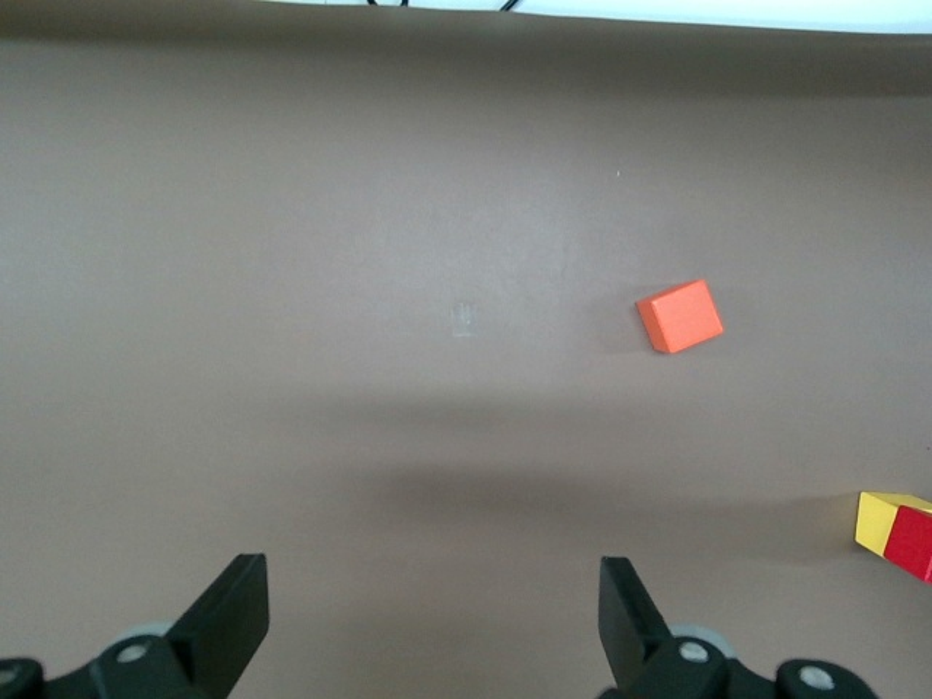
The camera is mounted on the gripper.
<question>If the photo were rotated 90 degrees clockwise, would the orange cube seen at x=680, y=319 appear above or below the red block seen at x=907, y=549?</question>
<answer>above</answer>
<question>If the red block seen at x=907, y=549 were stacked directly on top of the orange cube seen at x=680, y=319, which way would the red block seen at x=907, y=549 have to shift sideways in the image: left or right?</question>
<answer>left</answer>
